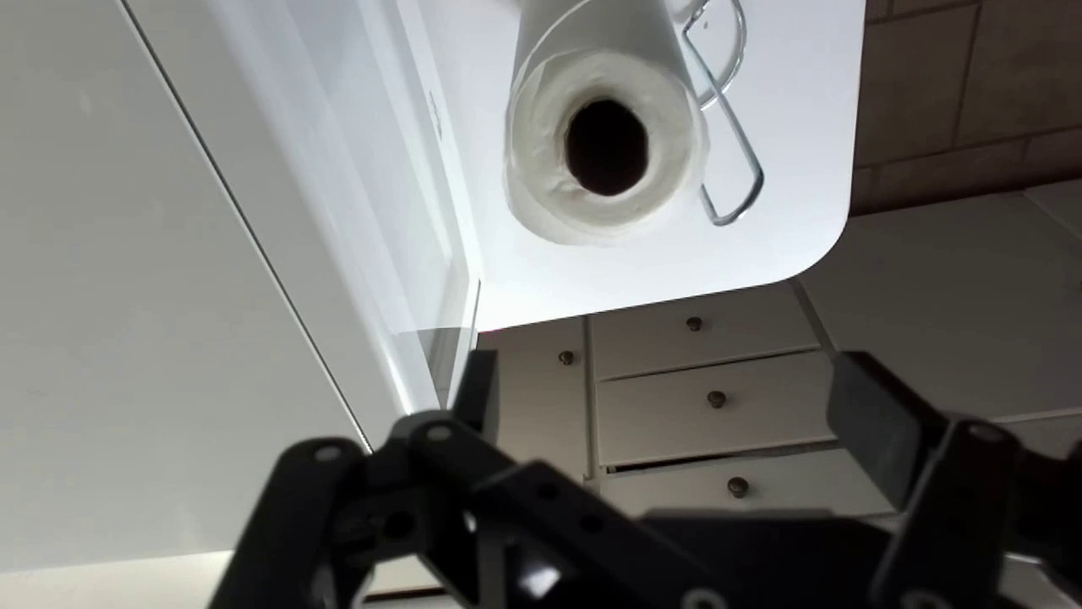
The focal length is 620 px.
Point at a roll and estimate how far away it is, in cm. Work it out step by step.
Location: (606, 145)
Edges: (506, 122), (704, 122)
Span in the image = 704 - 506 = 198 px
True span ~ 8.8 cm
Depth = focal length * true span / span in the image = 620 * 8.8 / 198 = 27.6 cm
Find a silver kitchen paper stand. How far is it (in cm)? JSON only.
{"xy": [719, 81], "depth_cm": 54.5}
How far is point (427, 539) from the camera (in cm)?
11.6
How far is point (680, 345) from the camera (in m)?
1.120
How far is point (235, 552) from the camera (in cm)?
8.6
